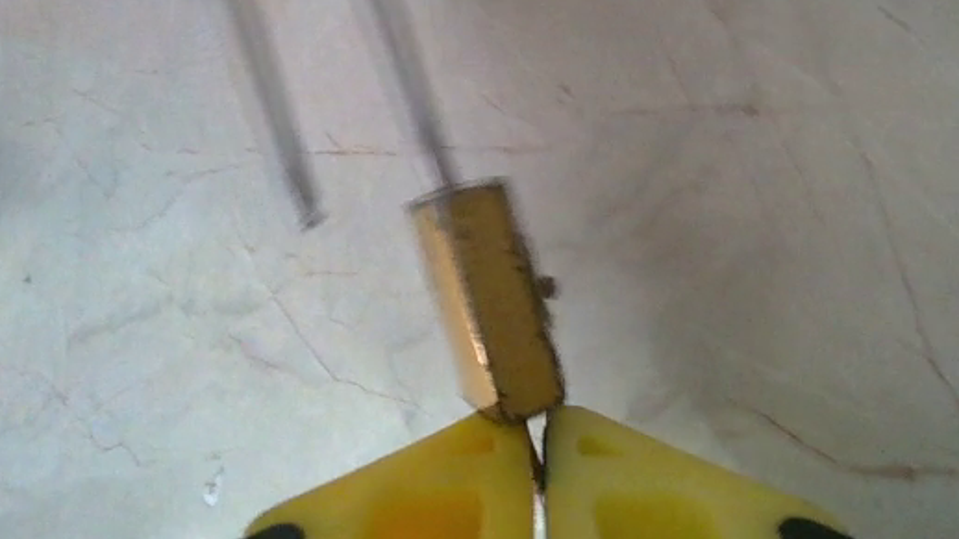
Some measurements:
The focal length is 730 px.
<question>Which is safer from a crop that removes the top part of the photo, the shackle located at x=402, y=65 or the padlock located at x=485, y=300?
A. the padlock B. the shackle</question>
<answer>A.</answer>
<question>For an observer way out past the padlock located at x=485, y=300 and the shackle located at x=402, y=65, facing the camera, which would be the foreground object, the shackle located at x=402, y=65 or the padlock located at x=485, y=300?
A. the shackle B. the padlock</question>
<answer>A.</answer>
